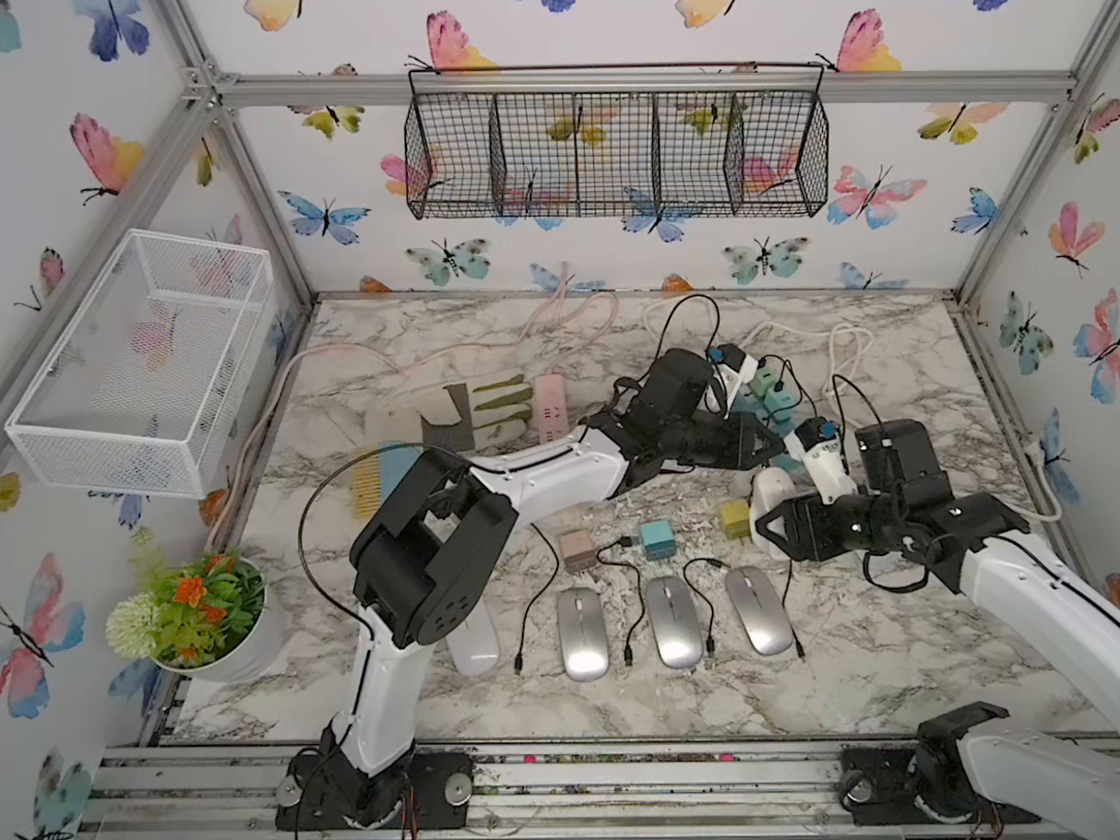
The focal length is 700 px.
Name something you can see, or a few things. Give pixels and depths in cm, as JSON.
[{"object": "teal charger plug", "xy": [659, 539], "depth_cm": 91.8}, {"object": "black cable middle mouse", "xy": [721, 562], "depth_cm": 91.8}, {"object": "black charging cable white mouse", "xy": [555, 568], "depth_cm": 91.7}, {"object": "pink charger plug", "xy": [577, 546], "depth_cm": 92.2}, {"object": "silver mouse", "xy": [580, 611], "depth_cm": 86.1}, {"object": "silver mouse", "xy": [762, 618], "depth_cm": 86.1}]
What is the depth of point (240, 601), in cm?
75.0
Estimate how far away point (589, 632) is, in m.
0.842
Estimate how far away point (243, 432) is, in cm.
108.7
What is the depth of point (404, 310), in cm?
122.0
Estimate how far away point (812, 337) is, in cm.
117.4
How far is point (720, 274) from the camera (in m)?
1.254
